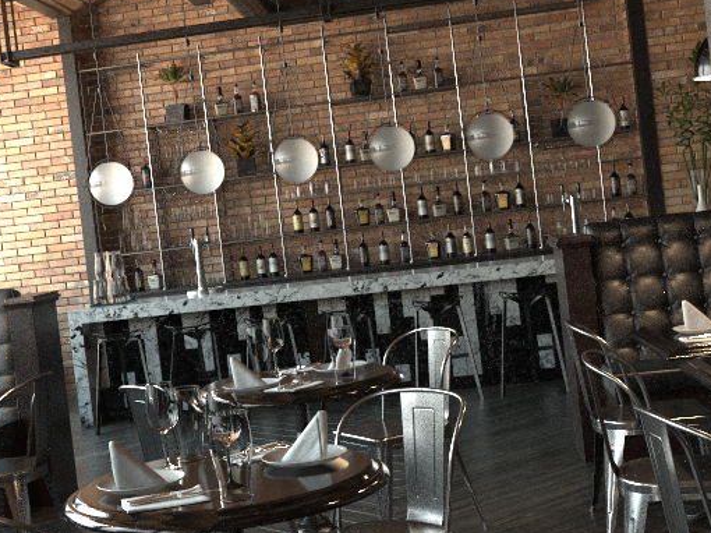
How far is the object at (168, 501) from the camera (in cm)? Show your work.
Edges: (122, 509), (213, 491)
Physical span ≈ 22.8 cm
Span in pixels = √((213 − 122)² + (509 − 491)²) = 93 px
Focal length ≈ 1240 px
Distance = focal length × physical span ÷ span in pixels = 1240 × 22.8 ÷ 93 = 304.0 cm
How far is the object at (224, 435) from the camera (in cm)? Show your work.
Edges: (213, 389), (228, 488)
Physical span ≈ 25.1 cm
Span in pixels = √((228 − 213)² + (488 − 389)²) = 100 px
Distance = focal length × physical span ÷ span in pixels = 1240 × 25.1 ÷ 100 = 311.2 cm
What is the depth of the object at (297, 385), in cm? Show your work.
Edges: (265, 392), (323, 380)
Physical span ≈ 23.5 cm
Span in pixels = √((323 − 265)² + (392 − 380)²) = 59 px
Distance = focal length × physical span ÷ span in pixels = 1240 × 23.5 ÷ 59 = 493.9 cm
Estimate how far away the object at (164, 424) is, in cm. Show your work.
Edges: (161, 384), (163, 452)
Physical span ≈ 18.7 cm
Span in pixels = √((163 − 161)² + (452 − 384)²) = 68 px
Distance = focal length × physical span ÷ span in pixels = 1240 × 18.7 ÷ 68 = 341.0 cm
